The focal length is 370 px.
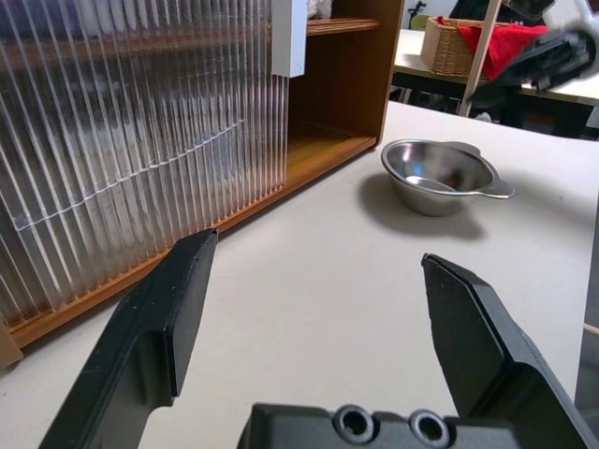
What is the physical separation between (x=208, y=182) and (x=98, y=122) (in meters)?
0.098

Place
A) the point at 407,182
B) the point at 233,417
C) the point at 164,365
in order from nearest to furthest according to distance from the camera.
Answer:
the point at 164,365
the point at 233,417
the point at 407,182

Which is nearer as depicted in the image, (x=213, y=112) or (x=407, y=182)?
(x=213, y=112)

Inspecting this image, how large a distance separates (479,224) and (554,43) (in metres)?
0.183

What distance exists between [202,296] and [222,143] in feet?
0.696

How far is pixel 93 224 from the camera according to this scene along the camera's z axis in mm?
228

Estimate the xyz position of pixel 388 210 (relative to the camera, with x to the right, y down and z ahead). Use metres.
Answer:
(0.093, -0.016, 0.382)

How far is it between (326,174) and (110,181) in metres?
0.268

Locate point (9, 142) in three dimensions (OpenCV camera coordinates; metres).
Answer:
(-0.141, -0.041, 0.178)

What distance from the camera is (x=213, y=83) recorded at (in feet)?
0.856

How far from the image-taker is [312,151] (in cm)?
45.7

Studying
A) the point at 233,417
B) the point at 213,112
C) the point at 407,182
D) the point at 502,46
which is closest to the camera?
the point at 233,417

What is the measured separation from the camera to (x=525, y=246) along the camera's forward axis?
339 millimetres

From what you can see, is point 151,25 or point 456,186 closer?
point 151,25

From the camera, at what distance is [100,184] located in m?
0.223

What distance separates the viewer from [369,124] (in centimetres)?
50.9

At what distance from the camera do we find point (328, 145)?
0.474 m

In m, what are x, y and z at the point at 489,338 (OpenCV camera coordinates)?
(0.039, 0.023, 0.075)

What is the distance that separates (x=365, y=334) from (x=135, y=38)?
0.754 ft

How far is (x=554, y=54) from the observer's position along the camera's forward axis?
1.128ft

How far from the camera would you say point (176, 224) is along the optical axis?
0.926ft

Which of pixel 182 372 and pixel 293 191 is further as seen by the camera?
pixel 293 191

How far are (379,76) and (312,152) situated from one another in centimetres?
13.3
